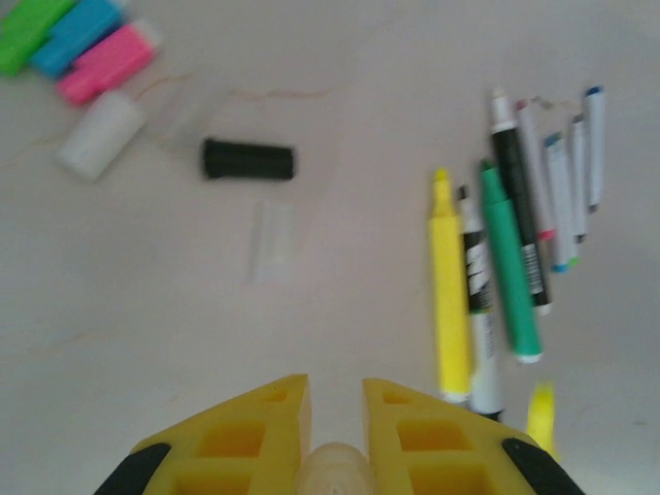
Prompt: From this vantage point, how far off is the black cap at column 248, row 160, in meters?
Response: around 0.165 meters

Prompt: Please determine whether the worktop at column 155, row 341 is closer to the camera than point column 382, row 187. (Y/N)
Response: Y

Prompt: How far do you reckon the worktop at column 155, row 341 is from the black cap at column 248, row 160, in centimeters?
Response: around 8.1 centimeters

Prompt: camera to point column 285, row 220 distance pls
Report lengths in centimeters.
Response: around 18.4 centimeters

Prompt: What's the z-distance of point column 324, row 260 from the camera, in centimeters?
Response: around 19.2 centimeters

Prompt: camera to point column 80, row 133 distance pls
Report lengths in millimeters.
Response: around 143 millimeters

